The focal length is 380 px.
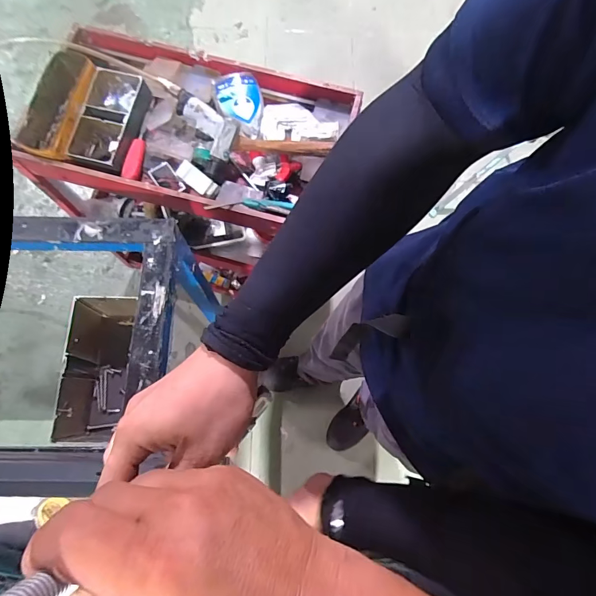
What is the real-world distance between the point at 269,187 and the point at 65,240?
37.9 cm

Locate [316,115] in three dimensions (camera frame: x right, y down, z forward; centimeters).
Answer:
(4.0, -39.2, 81.9)

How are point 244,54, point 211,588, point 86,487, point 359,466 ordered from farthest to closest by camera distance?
point 244,54
point 359,466
point 86,487
point 211,588

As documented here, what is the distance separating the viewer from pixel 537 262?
20.1cm

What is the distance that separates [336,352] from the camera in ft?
1.92

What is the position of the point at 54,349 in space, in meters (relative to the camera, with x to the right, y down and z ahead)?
(-0.883, 0.188, 1.384)

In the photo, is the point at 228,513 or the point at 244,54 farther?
the point at 244,54

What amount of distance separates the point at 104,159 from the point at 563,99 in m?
0.84

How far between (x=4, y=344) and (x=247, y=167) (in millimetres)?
1169

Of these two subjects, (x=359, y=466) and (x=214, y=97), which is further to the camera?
(x=359, y=466)

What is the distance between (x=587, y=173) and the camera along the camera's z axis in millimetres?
162

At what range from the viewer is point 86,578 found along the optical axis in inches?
5.57

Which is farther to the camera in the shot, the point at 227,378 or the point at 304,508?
the point at 304,508

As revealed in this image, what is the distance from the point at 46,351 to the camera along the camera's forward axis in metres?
1.38

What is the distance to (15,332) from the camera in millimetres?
1376

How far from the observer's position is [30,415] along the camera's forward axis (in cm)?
132.3

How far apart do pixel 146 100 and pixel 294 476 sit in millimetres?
1108

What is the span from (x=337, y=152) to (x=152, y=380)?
0.41 metres

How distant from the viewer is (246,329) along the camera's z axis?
0.25m

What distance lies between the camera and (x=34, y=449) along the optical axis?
50.5 cm

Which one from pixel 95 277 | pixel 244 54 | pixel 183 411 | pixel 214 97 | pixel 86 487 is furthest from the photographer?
pixel 244 54

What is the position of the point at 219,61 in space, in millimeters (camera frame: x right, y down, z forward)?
(-173, -524, 845)

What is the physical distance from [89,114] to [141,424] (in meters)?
0.81
